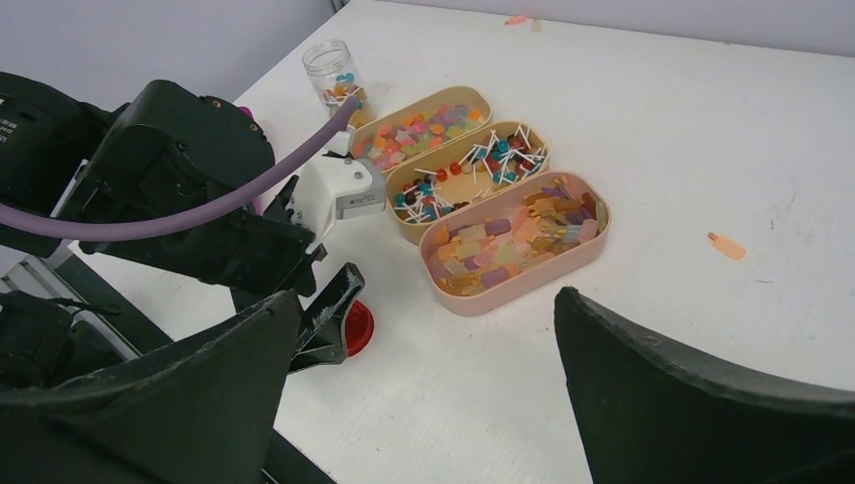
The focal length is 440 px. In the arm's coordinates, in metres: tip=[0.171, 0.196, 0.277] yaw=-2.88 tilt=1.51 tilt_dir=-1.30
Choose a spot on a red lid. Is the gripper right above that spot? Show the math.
Red lid: at (360, 320)
Spot straight below the gripper: (498, 450)
Error right in the image ≈ -0.130 m
Error up in the image ≈ 0.129 m
Image right, in the arm's axes = (cos(yaw), sin(yaw)) = (cos(-2.88), sin(-2.88)) = (-0.966, -0.259)
Image up, in the arm's axes = (-sin(yaw), cos(yaw)) = (0.259, -0.966)
Move = error right × image right + error up × image up = -0.130 × (-0.966, -0.259) + 0.129 × (0.259, -0.966) = (0.159, -0.091) m
Target = tip + move = (0.171, 0.196) + (0.159, -0.091) = (0.330, 0.105) m
Distance to move = √(0.159² + (-0.091)²) = 0.183 m
Lined up (within 0.02 m)? 0.183 ≥ 0.02, so no
